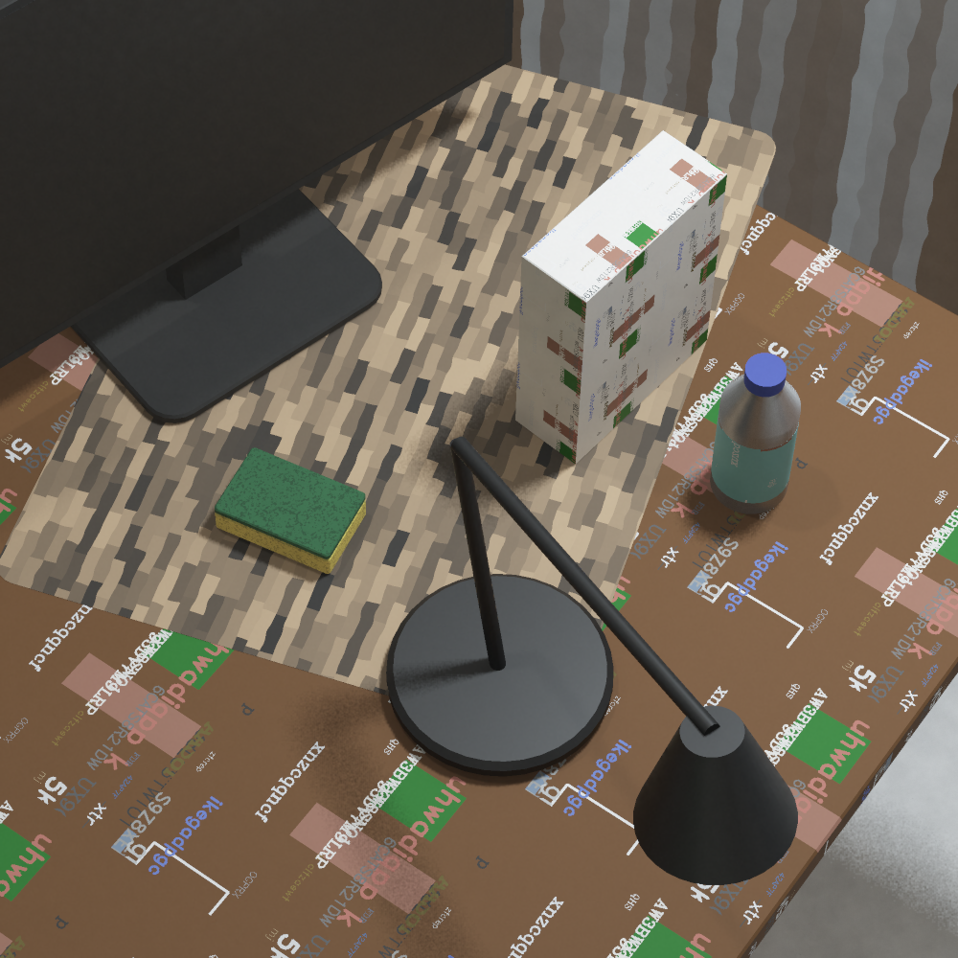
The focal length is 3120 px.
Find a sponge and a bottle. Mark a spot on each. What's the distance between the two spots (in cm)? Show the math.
Sponge: pixel (290, 510), depth ~ 231.9 cm
Bottle: pixel (755, 437), depth ~ 227.0 cm
Difference across the image ~ 34.5 cm
Depth difference = 231.9 - 227.0 = 4.9 cm
Straight-line distance = sqrt(difference across the image**2 + depth difference**2) = sqrt(34.5**2 + 4.9**2) = 34.8 cm
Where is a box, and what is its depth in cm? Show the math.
Pixel: (618, 295)
Edges: (516, 390), (725, 193)
Size in the image = sqrt((725 - 516)**2 + (390 - 193)**2) = 287 px
True size ~ 21.8 cm
Depth = focal length * true size / size in the image = 3120 * 21.8 / 287 = 237.0 cm
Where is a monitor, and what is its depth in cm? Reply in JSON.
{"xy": [204, 172], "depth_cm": 232.5}
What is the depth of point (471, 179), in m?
2.529
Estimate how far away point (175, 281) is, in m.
2.441
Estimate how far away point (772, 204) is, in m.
3.041
